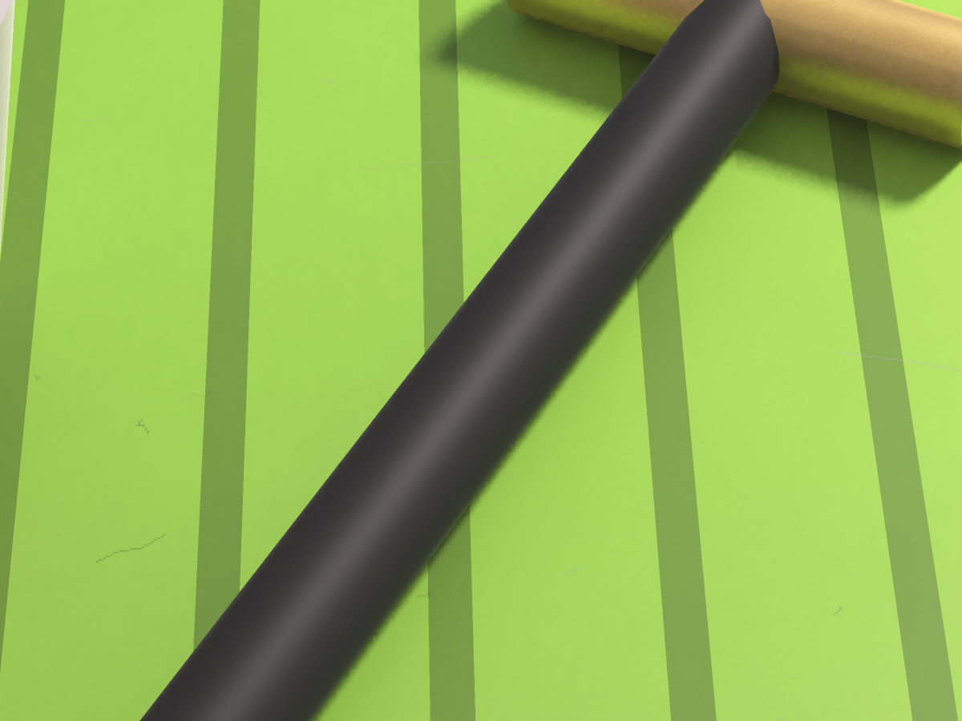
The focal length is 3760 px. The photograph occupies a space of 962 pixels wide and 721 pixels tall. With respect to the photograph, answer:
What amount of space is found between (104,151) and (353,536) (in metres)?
0.16

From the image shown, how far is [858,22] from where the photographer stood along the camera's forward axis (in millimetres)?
814

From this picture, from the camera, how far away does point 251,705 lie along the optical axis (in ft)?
2.21

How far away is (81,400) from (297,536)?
0.271 ft

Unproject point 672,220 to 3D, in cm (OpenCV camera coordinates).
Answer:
(4.0, -2.9, 78.9)

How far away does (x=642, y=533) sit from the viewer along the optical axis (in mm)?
737

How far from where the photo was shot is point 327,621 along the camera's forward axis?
69.1 centimetres

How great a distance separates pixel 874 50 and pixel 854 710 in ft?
0.56

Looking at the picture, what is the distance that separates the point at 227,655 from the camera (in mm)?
681

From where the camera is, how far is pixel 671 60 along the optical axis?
0.81 metres

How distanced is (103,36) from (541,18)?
100mm

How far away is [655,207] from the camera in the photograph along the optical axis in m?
0.78

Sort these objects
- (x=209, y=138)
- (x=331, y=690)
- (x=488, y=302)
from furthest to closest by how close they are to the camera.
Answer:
(x=209, y=138) > (x=488, y=302) > (x=331, y=690)

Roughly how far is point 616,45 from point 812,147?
0.06 m

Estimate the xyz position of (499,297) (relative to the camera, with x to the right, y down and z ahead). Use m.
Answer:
(0.004, -0.013, 0.751)

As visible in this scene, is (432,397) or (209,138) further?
(209,138)

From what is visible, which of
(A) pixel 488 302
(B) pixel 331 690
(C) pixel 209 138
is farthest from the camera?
(C) pixel 209 138

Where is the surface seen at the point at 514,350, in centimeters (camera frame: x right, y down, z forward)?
(0.7, -0.2, 74.2)

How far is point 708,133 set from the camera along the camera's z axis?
0.80 metres

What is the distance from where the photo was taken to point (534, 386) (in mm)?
744

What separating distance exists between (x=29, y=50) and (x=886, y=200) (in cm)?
19.7

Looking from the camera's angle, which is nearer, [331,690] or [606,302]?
[331,690]

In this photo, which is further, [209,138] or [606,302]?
[209,138]
